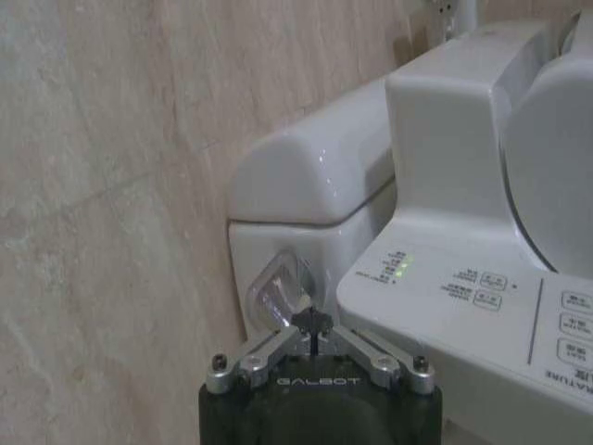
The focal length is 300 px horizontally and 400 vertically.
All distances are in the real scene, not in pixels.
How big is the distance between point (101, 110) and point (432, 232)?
0.27 metres

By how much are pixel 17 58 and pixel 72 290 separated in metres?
0.13

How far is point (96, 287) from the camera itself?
0.23 meters

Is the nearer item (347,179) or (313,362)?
(313,362)

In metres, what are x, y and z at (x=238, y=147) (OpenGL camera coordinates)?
(-0.071, 0.069, -0.339)

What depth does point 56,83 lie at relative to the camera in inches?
8.75

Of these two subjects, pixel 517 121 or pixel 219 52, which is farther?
pixel 219 52

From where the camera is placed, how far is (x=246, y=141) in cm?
34.7

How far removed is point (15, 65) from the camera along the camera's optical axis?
0.677 ft

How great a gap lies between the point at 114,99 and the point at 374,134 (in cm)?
23.7

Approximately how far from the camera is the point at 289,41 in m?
0.41

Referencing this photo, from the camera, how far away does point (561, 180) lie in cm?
17.5

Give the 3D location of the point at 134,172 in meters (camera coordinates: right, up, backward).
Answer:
(-0.146, 0.037, -0.259)

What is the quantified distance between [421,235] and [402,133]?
60mm

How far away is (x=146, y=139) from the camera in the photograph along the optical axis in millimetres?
268

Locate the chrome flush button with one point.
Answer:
[281,293]

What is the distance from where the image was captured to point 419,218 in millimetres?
234

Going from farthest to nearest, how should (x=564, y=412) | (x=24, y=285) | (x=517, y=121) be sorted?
(x=24, y=285)
(x=517, y=121)
(x=564, y=412)
